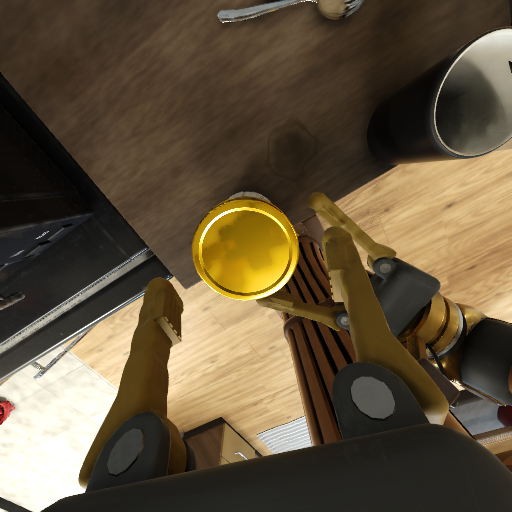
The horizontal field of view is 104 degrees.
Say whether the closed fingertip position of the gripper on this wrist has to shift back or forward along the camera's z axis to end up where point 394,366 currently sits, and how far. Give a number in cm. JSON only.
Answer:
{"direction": "back", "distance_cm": 8.2}

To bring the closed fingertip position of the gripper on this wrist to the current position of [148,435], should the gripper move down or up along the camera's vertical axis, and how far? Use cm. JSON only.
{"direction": "down", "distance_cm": 3.9}

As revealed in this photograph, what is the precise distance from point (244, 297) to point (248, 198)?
0.253 ft

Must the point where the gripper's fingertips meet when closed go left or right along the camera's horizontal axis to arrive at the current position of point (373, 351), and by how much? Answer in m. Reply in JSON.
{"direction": "right", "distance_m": 0.040}

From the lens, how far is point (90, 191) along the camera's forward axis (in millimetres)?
288

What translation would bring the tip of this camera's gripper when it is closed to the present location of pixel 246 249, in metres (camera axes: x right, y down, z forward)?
(-0.001, -0.014, 0.012)

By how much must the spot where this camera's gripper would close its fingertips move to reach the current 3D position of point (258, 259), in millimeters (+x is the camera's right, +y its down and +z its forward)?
(7, -7, 15)

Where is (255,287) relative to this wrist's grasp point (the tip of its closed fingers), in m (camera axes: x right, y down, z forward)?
(0.005, 0.016, 0.024)

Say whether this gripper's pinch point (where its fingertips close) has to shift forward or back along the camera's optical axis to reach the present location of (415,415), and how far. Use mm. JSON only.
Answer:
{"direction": "back", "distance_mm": 93}

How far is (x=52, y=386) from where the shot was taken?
157.3 centimetres

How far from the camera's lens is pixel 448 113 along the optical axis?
8.16 inches

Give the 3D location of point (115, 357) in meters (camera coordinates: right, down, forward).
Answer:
(-1.049, 0.758, 1.484)

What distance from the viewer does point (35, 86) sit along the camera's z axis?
8.38 inches

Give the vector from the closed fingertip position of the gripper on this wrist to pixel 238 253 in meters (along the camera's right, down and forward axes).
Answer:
(-0.007, -0.011, 0.013)

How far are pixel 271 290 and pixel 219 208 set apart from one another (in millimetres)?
74

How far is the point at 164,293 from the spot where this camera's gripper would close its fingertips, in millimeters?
53

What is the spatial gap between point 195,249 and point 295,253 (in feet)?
0.243

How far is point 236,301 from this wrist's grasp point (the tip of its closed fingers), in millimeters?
1245

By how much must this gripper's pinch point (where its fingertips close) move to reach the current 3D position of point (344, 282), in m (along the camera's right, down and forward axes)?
(0.044, 0.002, -0.048)

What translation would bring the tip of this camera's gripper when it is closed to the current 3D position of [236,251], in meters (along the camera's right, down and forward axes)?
(-0.009, -0.013, 0.012)
